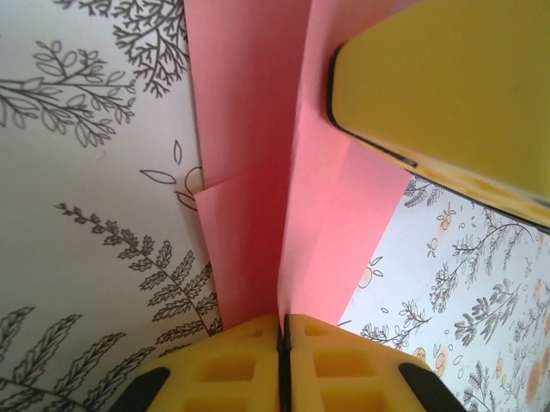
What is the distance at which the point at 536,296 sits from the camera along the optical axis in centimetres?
27.8

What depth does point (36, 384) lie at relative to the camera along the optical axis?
61mm

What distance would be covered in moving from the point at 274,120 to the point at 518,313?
267mm

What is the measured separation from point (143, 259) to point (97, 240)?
1.0 centimetres

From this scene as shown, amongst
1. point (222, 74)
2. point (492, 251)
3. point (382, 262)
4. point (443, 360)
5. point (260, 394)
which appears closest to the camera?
point (260, 394)

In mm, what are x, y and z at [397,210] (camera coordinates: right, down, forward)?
(47, 2, 132)

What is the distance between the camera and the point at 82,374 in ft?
0.215

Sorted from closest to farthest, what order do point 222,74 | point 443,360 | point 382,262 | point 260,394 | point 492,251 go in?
1. point 260,394
2. point 222,74
3. point 382,262
4. point 443,360
5. point 492,251

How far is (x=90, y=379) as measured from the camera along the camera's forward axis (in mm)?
67

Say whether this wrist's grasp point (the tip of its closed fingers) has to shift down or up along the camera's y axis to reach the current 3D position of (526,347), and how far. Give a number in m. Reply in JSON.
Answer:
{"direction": "down", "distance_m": 0.081}

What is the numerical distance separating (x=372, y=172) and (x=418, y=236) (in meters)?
0.048

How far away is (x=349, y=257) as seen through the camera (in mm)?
114

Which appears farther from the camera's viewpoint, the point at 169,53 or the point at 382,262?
the point at 382,262

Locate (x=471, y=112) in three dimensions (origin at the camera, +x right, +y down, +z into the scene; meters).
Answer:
(0.027, -0.013, 0.047)

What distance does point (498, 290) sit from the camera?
217 millimetres

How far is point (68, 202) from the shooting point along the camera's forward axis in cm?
6.2

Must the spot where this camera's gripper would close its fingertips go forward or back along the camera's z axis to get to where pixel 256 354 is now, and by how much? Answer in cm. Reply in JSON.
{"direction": "back", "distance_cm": 2.5}

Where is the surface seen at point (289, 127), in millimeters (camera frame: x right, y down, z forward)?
(3, -20, 84)

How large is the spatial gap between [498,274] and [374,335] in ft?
0.439

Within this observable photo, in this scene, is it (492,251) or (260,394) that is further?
(492,251)

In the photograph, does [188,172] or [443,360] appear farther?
[443,360]

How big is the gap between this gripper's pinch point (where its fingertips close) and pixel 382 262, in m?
0.054

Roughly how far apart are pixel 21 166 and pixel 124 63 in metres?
0.027

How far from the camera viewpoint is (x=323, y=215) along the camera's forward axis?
3.48 inches

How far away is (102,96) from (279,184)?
44 millimetres

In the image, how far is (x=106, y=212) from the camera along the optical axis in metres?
0.066

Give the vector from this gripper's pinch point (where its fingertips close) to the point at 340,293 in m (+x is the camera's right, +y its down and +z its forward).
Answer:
(0.020, -0.005, 0.020)
